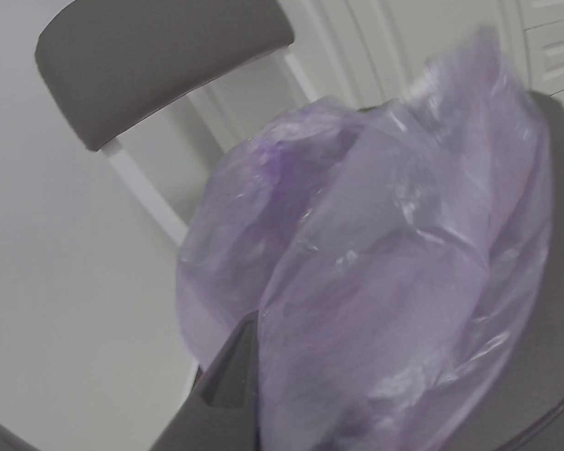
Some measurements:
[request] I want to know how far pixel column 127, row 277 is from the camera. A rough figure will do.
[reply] 47 cm
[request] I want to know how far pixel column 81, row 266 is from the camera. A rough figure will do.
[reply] 38 cm
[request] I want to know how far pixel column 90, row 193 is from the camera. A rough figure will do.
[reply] 42 cm
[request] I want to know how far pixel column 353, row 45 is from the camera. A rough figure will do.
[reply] 38 cm
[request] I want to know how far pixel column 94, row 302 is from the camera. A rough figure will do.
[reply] 38 cm
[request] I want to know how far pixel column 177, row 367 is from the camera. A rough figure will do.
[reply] 51 cm
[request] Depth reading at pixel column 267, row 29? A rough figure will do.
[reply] 30 cm
